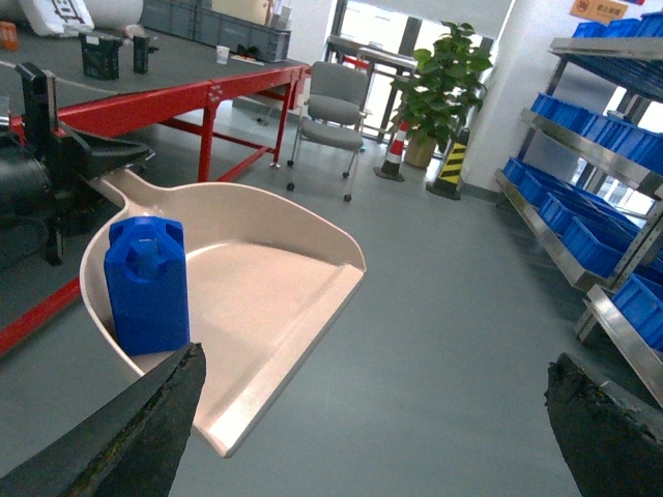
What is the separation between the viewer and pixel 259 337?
1.049ft

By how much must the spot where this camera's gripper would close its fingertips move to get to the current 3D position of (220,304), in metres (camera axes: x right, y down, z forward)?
(-0.103, 0.015, 0.235)

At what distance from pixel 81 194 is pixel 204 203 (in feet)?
0.313

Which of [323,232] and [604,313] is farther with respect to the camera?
[604,313]

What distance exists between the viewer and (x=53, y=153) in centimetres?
30.6

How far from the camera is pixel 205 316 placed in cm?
32.3

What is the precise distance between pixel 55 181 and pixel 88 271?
99 mm

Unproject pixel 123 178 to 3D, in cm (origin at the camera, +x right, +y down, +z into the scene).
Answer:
(-17.4, -6.5, 34.0)

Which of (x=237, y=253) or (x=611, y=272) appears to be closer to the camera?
(x=237, y=253)

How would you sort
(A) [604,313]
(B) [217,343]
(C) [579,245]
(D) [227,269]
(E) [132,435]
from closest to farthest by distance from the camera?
(E) [132,435] < (B) [217,343] < (D) [227,269] < (A) [604,313] < (C) [579,245]

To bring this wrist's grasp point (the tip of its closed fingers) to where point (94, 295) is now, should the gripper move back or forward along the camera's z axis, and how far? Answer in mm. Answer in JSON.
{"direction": "forward", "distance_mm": 162}

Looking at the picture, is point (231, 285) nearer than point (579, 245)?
Yes

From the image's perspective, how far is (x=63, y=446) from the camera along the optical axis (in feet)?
0.215

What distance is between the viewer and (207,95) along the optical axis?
6.125ft

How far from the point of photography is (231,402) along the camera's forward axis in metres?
0.265

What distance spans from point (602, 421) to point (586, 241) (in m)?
2.551

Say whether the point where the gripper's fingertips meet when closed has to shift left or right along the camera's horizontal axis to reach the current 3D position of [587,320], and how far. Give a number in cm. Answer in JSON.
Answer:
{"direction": "right", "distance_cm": 134.9}

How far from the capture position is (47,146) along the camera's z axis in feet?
1.001

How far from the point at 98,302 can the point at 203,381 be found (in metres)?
0.201

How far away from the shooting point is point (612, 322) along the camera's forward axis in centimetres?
184.7

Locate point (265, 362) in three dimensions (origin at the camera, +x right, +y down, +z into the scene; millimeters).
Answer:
(-51, 75, 298)

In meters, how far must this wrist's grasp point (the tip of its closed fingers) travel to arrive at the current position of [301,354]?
0.214

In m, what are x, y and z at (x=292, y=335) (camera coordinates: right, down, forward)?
(-0.034, 0.060, 0.318)

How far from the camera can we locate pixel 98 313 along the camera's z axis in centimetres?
25.7

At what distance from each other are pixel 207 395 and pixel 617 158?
8.178ft

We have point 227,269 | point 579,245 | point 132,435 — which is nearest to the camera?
point 132,435

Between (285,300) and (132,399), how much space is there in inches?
11.07
